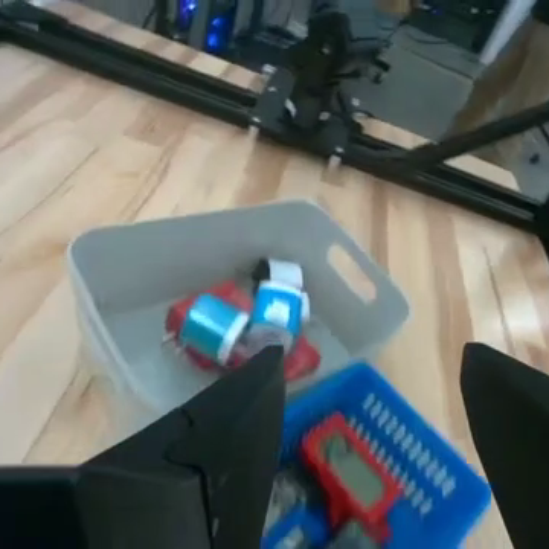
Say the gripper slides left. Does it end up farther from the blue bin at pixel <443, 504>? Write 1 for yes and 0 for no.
1
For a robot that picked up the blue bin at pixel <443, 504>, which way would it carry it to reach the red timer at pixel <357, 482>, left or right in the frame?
left
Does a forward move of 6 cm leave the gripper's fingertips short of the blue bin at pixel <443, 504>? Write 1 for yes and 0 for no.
1
